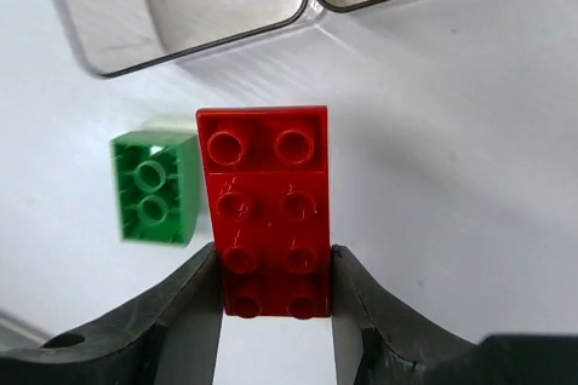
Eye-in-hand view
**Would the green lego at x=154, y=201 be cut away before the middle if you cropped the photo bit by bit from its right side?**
no

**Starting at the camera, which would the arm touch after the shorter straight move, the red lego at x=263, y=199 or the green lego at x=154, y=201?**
the red lego

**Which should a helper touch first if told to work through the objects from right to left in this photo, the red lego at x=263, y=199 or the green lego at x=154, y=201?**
the red lego

